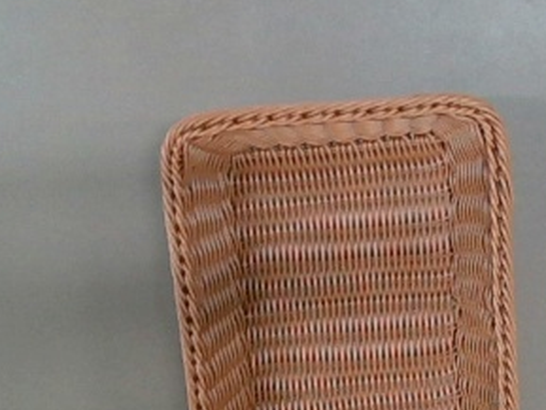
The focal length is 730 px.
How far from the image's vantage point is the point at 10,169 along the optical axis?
0.615 m

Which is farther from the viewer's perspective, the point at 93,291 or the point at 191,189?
the point at 93,291

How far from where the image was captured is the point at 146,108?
589mm

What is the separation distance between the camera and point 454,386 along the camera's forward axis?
0.585 metres

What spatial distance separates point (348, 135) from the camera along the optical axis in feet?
1.808

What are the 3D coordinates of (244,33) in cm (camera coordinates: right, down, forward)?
(-2.0, -13.1, 56.6)

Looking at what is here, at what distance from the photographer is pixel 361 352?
0.590 meters

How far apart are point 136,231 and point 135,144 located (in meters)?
0.069

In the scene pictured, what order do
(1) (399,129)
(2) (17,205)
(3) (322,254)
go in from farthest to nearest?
(2) (17,205), (3) (322,254), (1) (399,129)

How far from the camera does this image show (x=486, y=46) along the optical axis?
538 mm

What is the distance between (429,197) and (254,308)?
0.546 feet

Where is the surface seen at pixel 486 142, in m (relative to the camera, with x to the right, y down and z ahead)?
(0.149, -0.043, 0.494)

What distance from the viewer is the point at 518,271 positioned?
564 millimetres

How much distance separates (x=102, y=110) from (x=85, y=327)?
6.98 inches

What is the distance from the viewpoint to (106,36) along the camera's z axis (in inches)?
22.97

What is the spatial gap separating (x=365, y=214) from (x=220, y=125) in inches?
5.21

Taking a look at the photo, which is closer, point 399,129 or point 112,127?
point 399,129

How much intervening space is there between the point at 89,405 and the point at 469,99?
39.8 centimetres

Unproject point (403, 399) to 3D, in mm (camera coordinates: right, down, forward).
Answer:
(107, 159, 593)

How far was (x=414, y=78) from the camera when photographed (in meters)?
0.551

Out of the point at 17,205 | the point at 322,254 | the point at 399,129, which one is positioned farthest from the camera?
the point at 17,205

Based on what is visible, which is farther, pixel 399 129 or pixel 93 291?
pixel 93 291

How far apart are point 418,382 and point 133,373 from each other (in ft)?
0.766
